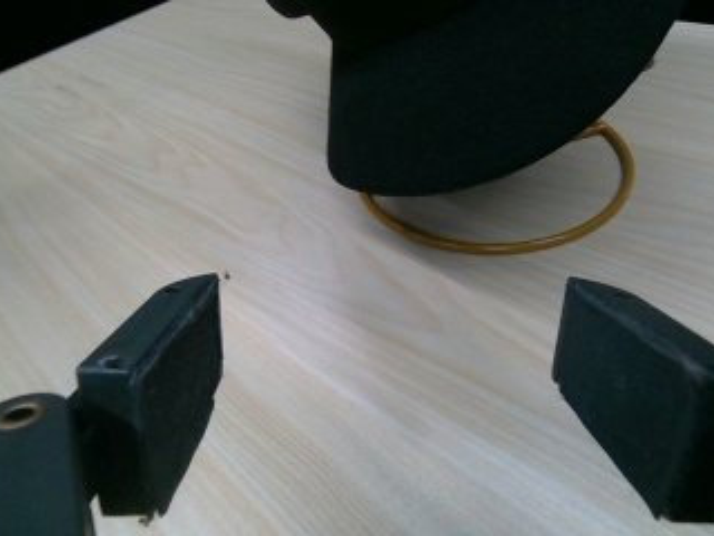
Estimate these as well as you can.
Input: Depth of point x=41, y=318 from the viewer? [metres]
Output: About 0.253 metres
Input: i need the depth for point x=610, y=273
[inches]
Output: About 8.9 inches
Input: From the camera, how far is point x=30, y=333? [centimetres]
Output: About 24.6 centimetres
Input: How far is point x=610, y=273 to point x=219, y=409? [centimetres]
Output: About 18.5 centimetres
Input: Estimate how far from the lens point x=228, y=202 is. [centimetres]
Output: About 30.3 centimetres
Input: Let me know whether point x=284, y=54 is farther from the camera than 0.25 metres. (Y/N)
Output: Y
